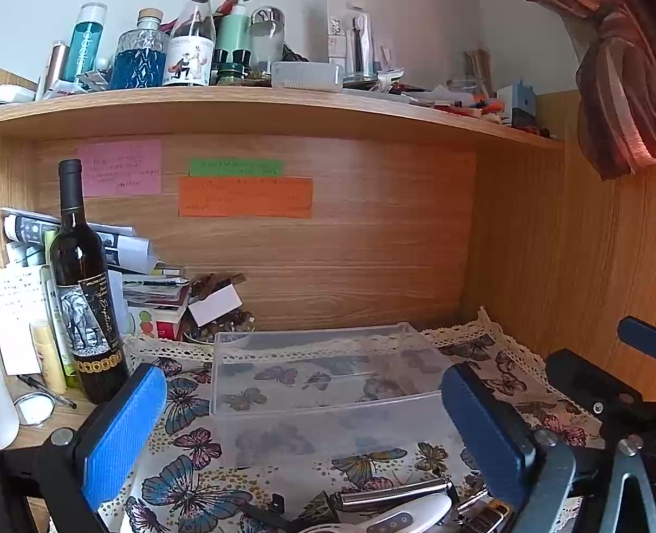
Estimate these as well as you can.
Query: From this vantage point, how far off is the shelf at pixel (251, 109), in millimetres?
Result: 295 millimetres or so.
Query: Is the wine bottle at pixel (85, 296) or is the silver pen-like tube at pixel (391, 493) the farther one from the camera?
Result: It's the wine bottle.
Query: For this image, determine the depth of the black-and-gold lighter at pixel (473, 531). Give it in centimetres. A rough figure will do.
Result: About 18 centimetres.
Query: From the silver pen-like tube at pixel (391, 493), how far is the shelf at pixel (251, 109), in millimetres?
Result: It comes to 380 millimetres.
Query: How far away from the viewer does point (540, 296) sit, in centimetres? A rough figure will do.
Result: I'd say 43 centimetres.
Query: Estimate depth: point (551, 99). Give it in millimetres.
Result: 366 millimetres.
